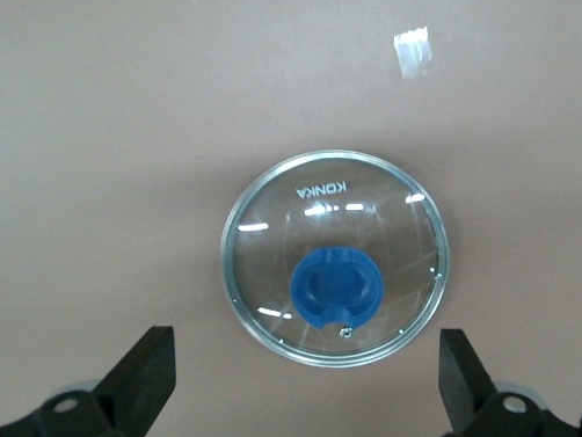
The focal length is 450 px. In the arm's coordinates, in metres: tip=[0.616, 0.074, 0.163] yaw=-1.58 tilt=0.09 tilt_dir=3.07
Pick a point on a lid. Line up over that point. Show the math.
Lid: pixel (335, 252)
Going straight down, the gripper lands at: (324, 211)
Error right in the picture ≈ 0.008 m
Error up in the picture ≈ -0.020 m
Picture right, in the arm's axes = (cos(yaw), sin(yaw)) = (cos(-1.58), sin(-1.58)) = (-0.009, -1.000)
Picture up, in the arm's axes = (-sin(yaw), cos(yaw)) = (1.000, -0.009)
Move = error right × picture right + error up × picture up = 0.008 × (-0.009, -1.000) + (-0.020) × (1.000, -0.009) = (-0.020, -0.008) m
New position = tip + move = (0.616, 0.074) + (-0.020, -0.008) = (0.596, 0.066) m
Distance to move = √((-0.020)² + (-0.008)²) = 0.022 m
Already lined up (within 0.02 m)? 0.022 ≥ 0.02, so no
